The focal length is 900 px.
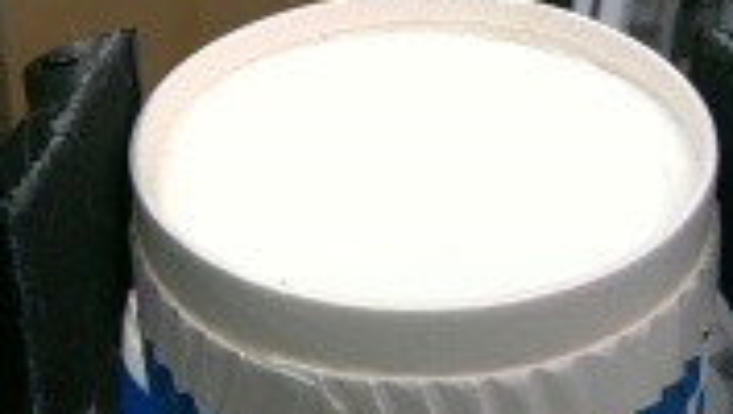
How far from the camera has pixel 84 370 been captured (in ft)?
0.288

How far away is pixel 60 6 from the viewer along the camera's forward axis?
5.791 feet

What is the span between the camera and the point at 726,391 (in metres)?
1.993

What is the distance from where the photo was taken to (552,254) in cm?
8.0

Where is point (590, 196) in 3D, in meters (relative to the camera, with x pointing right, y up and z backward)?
(0.021, 0.001, -0.087)

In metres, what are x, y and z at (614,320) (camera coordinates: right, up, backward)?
(0.021, -0.010, -0.078)

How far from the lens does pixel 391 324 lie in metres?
0.074

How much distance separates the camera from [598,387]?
0.258 feet

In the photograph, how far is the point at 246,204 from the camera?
8.7 centimetres

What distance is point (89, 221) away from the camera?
0.087 m

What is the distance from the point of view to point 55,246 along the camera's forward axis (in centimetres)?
8.0

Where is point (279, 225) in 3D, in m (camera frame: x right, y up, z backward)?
(-0.008, -0.002, -0.084)
